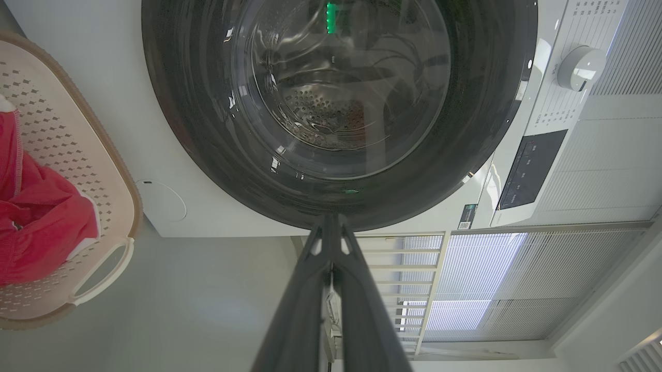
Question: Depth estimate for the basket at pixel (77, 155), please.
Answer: 33.6 centimeters

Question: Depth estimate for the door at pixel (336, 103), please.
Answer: 40.4 centimeters

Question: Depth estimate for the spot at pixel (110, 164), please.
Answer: 35.1 centimeters

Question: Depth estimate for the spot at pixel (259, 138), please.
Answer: 40.9 centimeters

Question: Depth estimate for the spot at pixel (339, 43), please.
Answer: 35.9 centimeters

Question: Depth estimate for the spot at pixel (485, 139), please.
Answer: 33.9 centimeters

